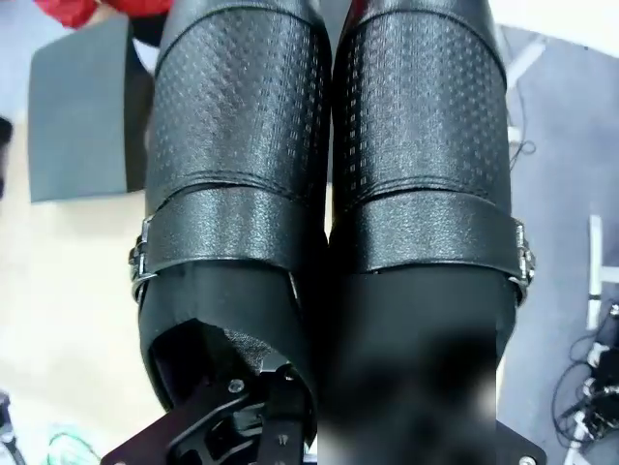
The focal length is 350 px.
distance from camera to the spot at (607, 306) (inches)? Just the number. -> 44.8
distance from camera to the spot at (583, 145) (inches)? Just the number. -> 46.5
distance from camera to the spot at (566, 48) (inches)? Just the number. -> 47.1
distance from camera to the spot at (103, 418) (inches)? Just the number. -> 18.0
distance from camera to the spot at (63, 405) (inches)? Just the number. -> 18.5
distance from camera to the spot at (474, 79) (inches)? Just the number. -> 4.5
